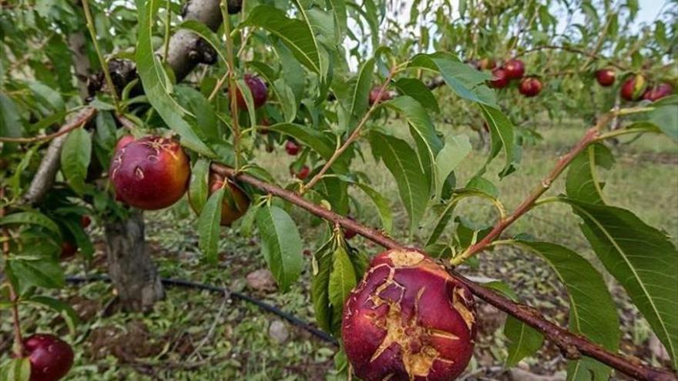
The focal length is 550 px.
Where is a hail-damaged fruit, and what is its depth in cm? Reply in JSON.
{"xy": [150, 172], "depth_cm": 43.8}
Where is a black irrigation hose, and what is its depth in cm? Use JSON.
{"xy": [230, 293], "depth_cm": 129.7}
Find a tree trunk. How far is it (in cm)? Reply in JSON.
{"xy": [132, 264], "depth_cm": 119.6}
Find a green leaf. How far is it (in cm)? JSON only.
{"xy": [404, 174], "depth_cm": 41.1}
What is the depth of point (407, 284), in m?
0.307
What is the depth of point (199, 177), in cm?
44.3
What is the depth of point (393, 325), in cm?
30.1
